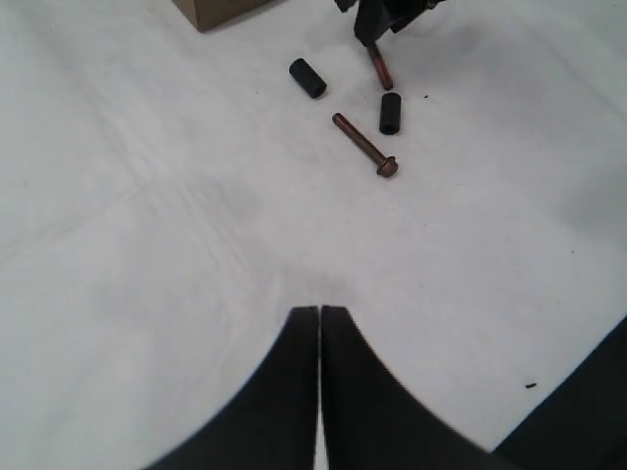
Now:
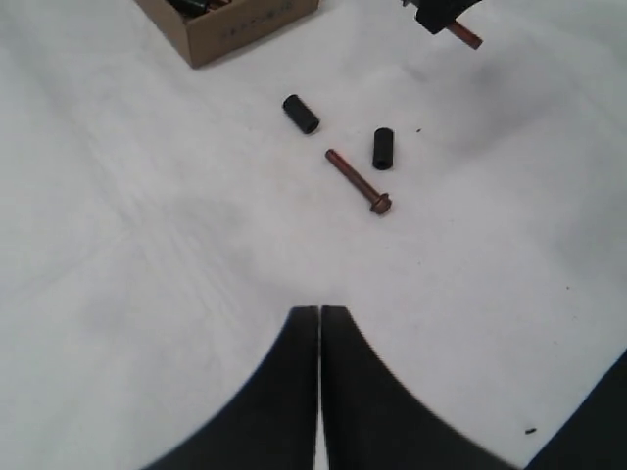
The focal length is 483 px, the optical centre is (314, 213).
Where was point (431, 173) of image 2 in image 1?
[437, 138]
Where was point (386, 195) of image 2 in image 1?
[392, 158]
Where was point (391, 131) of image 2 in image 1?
[398, 96]
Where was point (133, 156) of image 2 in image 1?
[142, 118]
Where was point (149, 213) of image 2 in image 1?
[158, 175]
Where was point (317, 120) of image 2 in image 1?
[324, 85]
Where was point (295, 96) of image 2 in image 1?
[301, 60]
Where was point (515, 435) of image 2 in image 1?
[515, 389]
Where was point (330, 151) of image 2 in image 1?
[337, 115]
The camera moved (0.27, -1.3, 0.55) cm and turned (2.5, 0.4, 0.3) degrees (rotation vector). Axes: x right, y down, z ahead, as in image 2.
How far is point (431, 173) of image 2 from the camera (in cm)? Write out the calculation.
Same point in image 1: (437, 138)
Lens distortion: small
Corrected for the turn = (437, 138) rotated by (-2.5, -0.4, -0.3) degrees = (432, 159)
Parallax in y = 159 - 173 = -14 px
Pixels from centre = 159 - 213 = -54 px
Depth = (focal length * move down - pixels from centre * move ahead) / parallax = (483 * (-1.3) - (-54) * 0.55) / (-14) = (-627.9 - (-29.7)) / (-14) = -598.2 / (-14) = 42.7 cm
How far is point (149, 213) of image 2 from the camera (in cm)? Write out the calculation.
Same point in image 1: (158, 175)
Lens distortion: small
Corrected for the turn = (158, 175) rotated by (-2.5, -0.4, -0.3) degrees = (155, 197)
Parallax in y = 197 - 213 = -16 px
Pixels from centre = 197 - 213 = -16 px
Depth = (focal length * move down - pixels from centre * move ahead) / parallax = (483 * (-1.3) - (-16) * 0.55) / (-16) = (-627.9 - (-8.8)) / (-16) = -619.1 / (-16) = 38.7 cm
